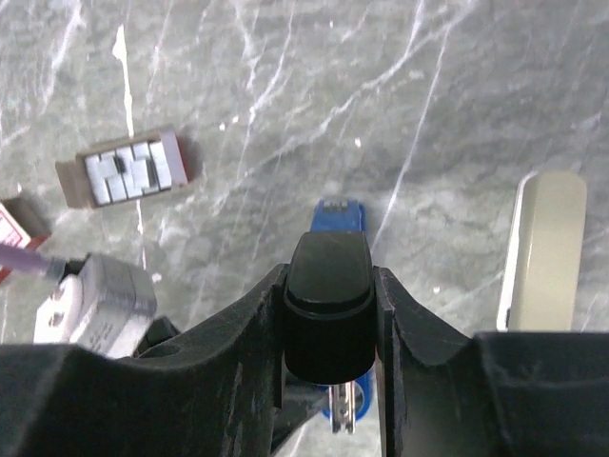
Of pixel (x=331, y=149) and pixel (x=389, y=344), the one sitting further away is pixel (x=331, y=149).
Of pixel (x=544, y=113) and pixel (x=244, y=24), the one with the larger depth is pixel (x=244, y=24).
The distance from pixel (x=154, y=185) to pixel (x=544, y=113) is 260 mm.
